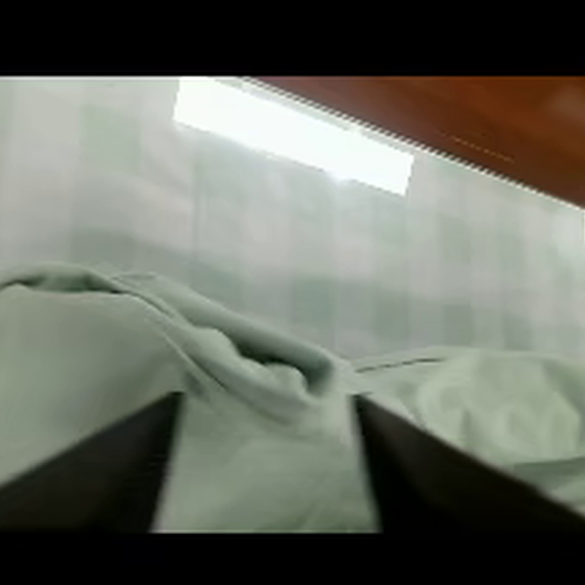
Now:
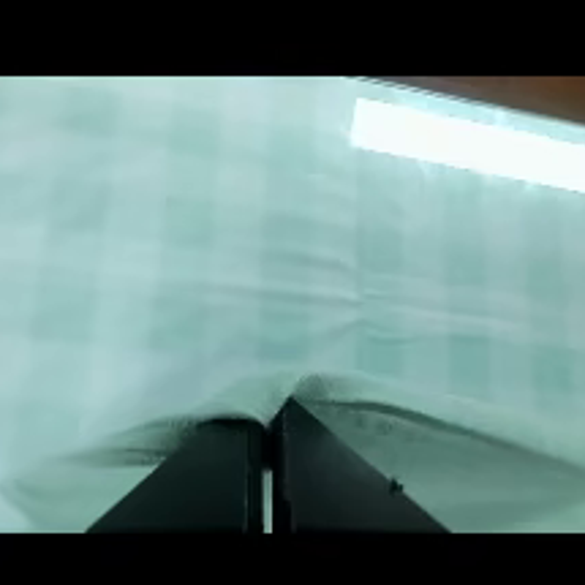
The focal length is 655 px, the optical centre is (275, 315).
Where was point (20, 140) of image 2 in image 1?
out of view
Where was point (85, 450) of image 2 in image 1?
out of view
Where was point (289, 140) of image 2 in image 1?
[98, 125]
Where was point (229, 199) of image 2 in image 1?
[10, 201]
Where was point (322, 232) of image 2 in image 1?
[137, 252]
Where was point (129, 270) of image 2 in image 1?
out of view
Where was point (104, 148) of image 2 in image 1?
out of view
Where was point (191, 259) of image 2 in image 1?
out of view
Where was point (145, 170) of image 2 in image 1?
out of view
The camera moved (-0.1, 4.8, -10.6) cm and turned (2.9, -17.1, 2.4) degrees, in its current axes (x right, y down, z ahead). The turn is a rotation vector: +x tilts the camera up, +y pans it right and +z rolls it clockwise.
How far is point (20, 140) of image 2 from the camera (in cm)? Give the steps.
Match in image 1: out of view, so can't triangulate
Depth by eye: about 46.3 cm
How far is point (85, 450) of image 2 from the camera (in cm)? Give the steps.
Match in image 1: out of view, so can't triangulate
Depth by eye: about 42.0 cm
